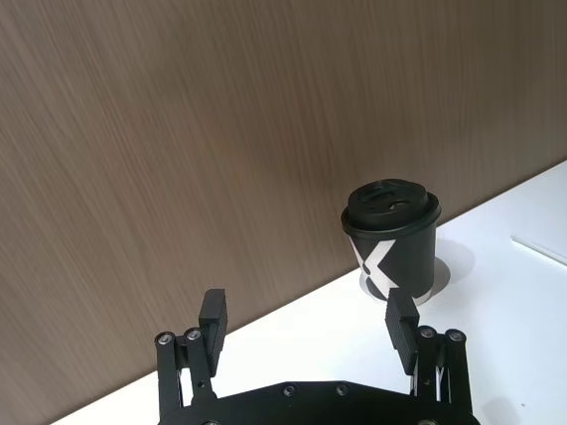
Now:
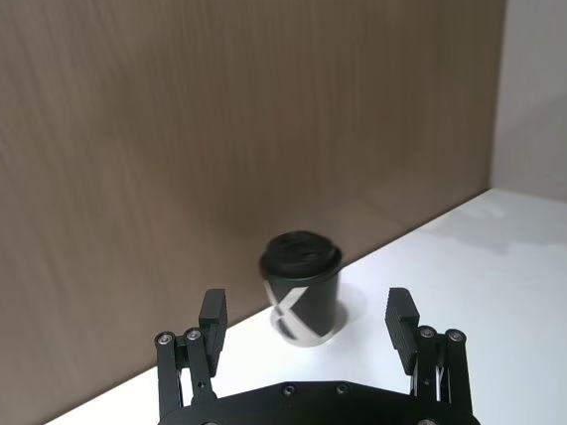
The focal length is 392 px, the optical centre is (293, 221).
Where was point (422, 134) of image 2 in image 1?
[544, 53]
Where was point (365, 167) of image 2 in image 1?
[468, 101]
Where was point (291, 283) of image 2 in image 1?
[376, 237]
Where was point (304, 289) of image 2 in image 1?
[391, 243]
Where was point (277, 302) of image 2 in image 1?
[363, 259]
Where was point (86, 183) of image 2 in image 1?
[156, 140]
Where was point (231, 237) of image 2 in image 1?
[312, 191]
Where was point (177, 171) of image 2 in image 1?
[246, 121]
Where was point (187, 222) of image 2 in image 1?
[262, 177]
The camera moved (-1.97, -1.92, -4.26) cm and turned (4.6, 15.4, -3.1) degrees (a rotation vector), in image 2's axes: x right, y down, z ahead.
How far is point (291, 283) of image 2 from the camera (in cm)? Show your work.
Same point in image 1: (376, 237)
Lens distortion: small
Without the rotation = (376, 237) rotated by (-4.6, -15.4, 3.1) degrees = (268, 270)
Shift in x = 268 - 291 = -23 px
Pixels from centre = 268 - 293 = -25 px
Depth = (focal length * move right - pixels from centre * move ahead) / shift = (392 * (-1.97) - (-25) * (-4.26)) / (-23) = (-772.24 - 106.5) / (-23) = -878.74 / (-23) = 38.2 cm
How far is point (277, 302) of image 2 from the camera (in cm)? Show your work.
Same point in image 1: (363, 259)
Lens distortion: small
Without the rotation = (363, 259) rotated by (-4.6, -15.4, 3.1) degrees = (254, 292)
Shift in x = 254 - 277 = -23 px
Pixels from centre = 254 - 293 = -39 px
Depth = (focal length * move right - pixels from centre * move ahead) / shift = (392 * (-1.97) - (-39) * (-4.26)) / (-23) = (-772.24 - 166.14) / (-23) = -938.38 / (-23) = 40.8 cm
